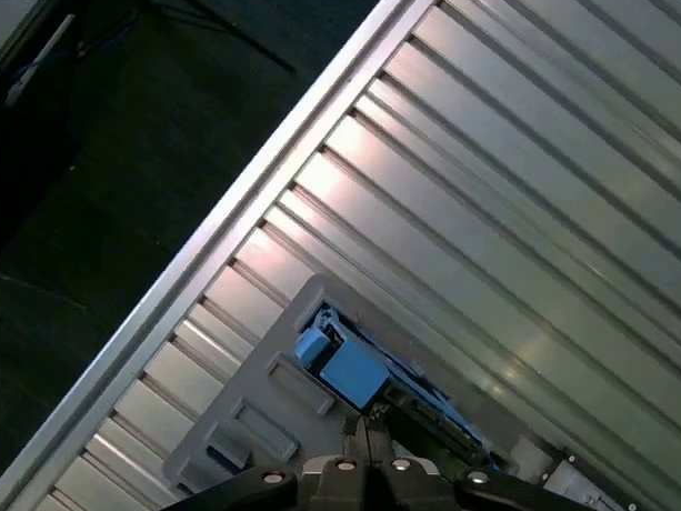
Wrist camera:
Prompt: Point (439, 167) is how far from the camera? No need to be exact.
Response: Around 37 cm.

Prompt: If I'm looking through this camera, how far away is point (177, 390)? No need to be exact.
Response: The depth is 36 cm.

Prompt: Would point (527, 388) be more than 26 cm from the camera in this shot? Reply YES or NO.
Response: YES

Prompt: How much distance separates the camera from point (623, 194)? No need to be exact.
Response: The camera is 37 cm from point (623, 194).

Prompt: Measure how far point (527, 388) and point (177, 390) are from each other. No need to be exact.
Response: I'd say 29 cm.

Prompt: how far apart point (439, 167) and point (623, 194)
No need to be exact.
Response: Looks like 16 cm.

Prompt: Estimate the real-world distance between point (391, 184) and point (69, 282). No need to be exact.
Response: They're about 111 cm apart.

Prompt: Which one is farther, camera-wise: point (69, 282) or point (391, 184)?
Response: The farther one is point (69, 282).

